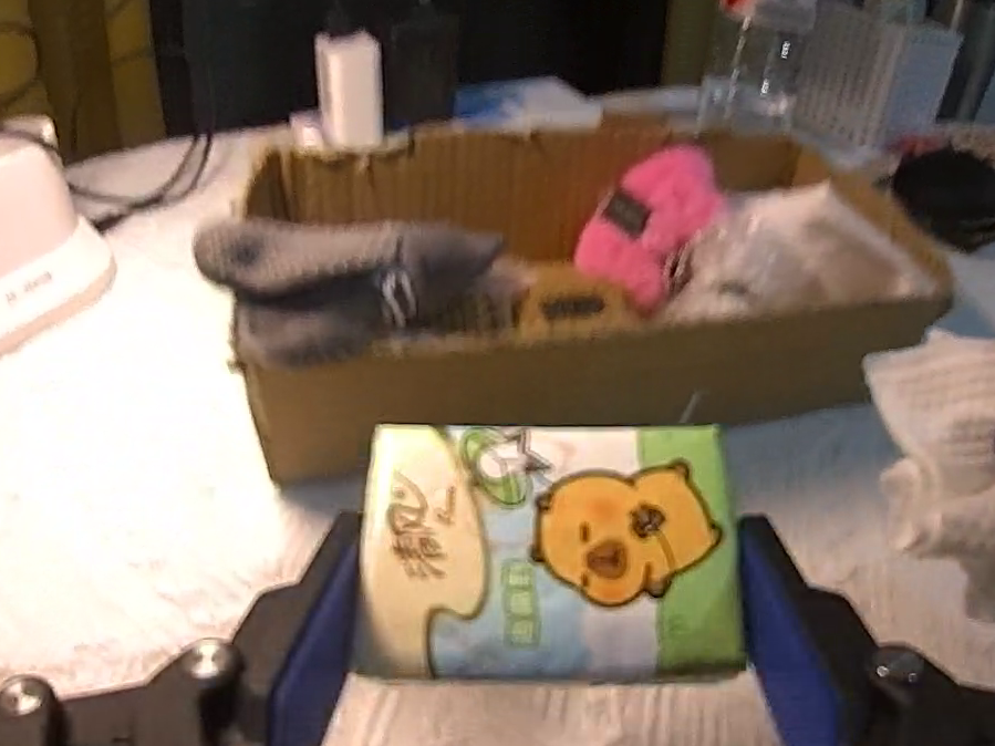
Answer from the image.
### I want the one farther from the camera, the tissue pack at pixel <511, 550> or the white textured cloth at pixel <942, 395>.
That's the white textured cloth.

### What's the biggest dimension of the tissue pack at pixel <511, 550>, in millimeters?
It measures roughly 61 millimeters.

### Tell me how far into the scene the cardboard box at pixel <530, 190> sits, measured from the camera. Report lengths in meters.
It's roughly 0.294 meters from the lens.

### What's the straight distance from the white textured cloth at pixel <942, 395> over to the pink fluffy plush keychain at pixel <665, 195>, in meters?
They're about 0.156 meters apart.

